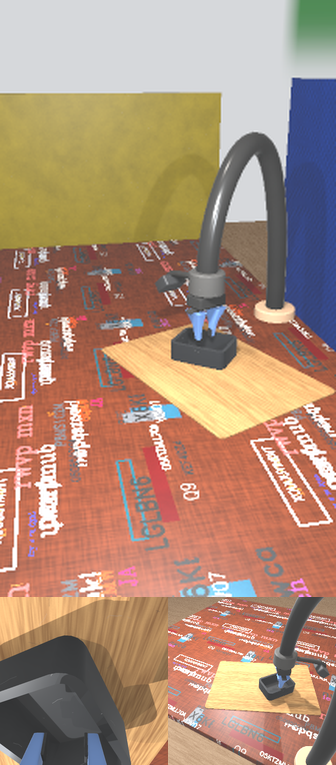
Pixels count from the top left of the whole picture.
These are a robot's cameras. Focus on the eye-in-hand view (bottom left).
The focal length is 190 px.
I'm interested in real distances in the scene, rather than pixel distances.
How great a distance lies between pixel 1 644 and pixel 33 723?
0.263 feet

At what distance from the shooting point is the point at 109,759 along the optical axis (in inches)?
6.13

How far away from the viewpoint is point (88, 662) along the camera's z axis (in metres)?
0.110

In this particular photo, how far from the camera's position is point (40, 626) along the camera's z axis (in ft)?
0.357

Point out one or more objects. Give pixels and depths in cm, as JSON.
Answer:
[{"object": "tray", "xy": [46, 704], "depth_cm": 15.1}]

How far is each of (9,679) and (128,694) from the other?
0.290ft

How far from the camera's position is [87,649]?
0.383ft

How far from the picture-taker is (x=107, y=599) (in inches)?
3.88

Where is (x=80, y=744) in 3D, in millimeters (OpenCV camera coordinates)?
(-3, 61, 177)

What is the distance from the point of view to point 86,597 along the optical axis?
98 mm

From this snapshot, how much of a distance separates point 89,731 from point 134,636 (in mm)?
100

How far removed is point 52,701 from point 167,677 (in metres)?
0.087

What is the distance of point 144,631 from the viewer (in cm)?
11.0

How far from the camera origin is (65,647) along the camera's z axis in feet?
0.336

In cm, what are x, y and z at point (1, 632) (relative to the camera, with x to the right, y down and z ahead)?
(-5.1, -3.0, 11.2)

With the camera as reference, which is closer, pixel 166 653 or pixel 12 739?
pixel 166 653
